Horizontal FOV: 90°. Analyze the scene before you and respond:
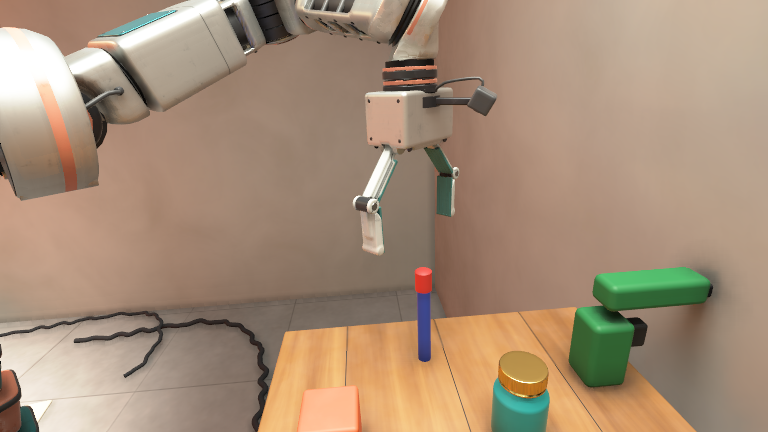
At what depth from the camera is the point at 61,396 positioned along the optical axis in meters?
1.648

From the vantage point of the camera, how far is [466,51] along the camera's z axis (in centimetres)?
135.0

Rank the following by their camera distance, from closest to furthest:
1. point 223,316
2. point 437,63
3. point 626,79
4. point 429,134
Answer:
1. point 429,134
2. point 626,79
3. point 437,63
4. point 223,316

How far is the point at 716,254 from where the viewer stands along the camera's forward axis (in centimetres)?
44.0

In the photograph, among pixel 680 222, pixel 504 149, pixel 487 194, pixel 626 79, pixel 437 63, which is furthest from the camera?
pixel 437 63

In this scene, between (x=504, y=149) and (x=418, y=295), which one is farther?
(x=504, y=149)

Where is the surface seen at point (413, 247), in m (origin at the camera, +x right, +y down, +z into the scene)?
(0.172, 0.184, 2.235)

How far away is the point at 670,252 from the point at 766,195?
14.3 cm

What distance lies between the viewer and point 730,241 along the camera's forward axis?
16.63 inches

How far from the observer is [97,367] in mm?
1810

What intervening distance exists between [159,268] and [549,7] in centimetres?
224.1

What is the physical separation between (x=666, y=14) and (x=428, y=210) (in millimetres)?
1696

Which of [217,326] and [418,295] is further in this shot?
[217,326]

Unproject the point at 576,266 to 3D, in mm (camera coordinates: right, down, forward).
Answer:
(371, 97, 738)

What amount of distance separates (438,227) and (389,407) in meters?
1.667

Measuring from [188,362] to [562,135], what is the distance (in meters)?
1.863

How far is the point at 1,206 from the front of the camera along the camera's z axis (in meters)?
1.985

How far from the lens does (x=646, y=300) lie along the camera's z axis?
435 millimetres

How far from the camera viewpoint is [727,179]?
0.421m

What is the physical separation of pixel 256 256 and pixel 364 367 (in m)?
1.799

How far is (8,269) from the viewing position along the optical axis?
2.102 meters

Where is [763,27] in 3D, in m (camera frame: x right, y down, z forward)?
(0.370, -0.184, 0.373)

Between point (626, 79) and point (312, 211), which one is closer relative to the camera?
point (626, 79)
